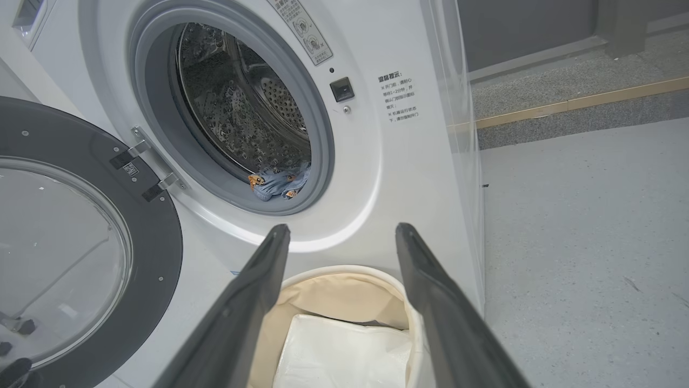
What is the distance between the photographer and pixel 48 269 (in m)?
0.36

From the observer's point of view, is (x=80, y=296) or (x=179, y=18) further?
(x=80, y=296)

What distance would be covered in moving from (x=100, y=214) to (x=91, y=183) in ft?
0.17

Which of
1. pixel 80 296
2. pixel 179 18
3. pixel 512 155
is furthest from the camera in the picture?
pixel 512 155

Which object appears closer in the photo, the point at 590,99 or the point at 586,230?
the point at 586,230

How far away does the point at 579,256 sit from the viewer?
0.54m

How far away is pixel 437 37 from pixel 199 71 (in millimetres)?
545

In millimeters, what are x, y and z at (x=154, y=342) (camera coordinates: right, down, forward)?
(-614, 478, 833)

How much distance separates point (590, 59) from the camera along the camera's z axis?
91.0 cm

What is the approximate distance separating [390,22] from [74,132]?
497mm

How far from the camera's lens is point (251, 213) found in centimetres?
53.0

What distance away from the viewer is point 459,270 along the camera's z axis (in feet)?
1.31

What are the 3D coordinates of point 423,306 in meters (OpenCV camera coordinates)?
(0.023, 0.033, 0.078)

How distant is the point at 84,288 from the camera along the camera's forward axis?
15.55 inches

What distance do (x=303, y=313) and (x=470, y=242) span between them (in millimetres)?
351

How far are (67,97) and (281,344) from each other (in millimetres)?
601

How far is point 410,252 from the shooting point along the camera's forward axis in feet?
0.29

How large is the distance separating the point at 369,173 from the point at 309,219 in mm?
172

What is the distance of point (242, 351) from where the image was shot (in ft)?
0.21

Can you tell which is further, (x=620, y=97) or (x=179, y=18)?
(x=620, y=97)

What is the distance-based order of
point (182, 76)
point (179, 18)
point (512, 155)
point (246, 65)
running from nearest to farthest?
point (179, 18), point (182, 76), point (246, 65), point (512, 155)

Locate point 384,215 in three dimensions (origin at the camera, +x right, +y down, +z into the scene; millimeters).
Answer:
(54, 31, 376)

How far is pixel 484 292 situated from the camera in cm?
52.0
